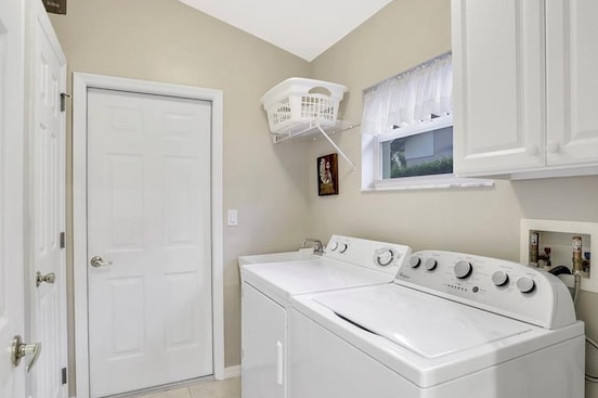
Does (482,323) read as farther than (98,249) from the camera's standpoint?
No

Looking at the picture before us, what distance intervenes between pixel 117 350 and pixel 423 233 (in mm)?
2041

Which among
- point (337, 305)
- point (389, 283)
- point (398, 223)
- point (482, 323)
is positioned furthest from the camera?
point (398, 223)

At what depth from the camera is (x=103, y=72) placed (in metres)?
2.19

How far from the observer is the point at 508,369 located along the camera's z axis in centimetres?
92

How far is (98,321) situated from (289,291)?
4.98 ft

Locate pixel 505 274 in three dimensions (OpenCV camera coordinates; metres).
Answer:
(0.70, 0.26, 1.18)

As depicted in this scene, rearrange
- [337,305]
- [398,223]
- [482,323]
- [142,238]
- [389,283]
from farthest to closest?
[142,238] → [398,223] → [389,283] → [337,305] → [482,323]

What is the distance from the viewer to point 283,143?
8.94 feet

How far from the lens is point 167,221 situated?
2394mm

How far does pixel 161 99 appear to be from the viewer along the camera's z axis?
2.39 m

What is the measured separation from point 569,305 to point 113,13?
8.95 feet

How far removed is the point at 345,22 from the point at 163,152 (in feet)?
4.79

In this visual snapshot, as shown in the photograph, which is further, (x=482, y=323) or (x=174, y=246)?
(x=174, y=246)

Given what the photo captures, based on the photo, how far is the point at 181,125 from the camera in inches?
96.2

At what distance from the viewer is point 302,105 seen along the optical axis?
219cm

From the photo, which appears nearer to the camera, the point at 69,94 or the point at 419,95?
the point at 419,95

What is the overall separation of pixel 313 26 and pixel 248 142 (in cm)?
90

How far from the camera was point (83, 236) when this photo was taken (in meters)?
2.15

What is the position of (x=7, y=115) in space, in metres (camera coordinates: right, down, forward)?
(-0.66, -0.19, 0.80)

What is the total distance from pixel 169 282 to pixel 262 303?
104cm

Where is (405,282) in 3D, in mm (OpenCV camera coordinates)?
(460, 360, 1505)

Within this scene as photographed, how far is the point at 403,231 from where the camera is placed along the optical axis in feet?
6.19
